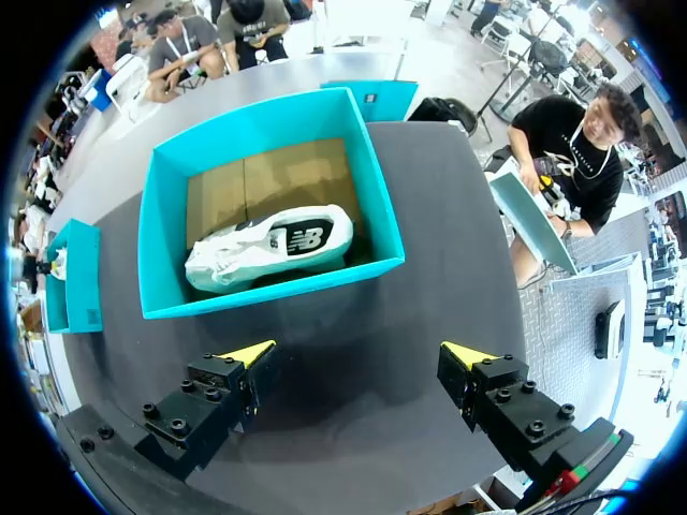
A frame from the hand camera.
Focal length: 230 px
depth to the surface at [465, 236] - 42.2 centimetres.
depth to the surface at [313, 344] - 36.2 centimetres.
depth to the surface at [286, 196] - 38.8 centimetres.
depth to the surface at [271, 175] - 38.9 centimetres.
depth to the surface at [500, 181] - 52.0 centimetres.
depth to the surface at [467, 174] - 44.8 centimetres.
